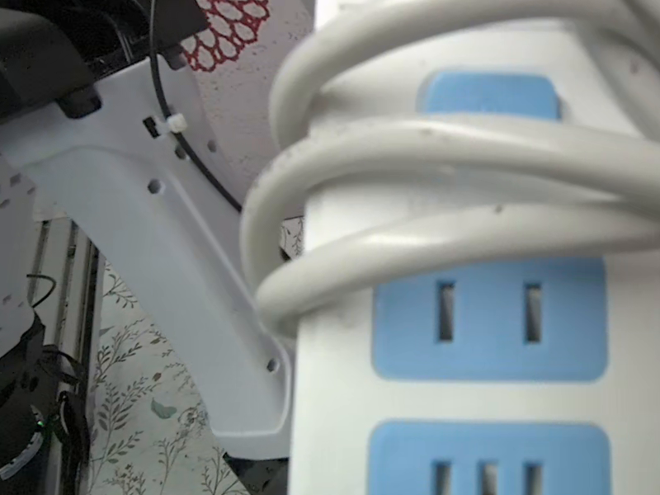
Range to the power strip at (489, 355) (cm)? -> 7.5 centimeters
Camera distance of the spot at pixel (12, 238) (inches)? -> 14.4 inches
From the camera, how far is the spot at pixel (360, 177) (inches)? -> 3.2 inches
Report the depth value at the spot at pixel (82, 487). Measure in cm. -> 54.0 centimeters
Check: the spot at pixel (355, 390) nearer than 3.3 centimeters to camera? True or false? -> False
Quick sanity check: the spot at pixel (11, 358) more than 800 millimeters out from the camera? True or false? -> False
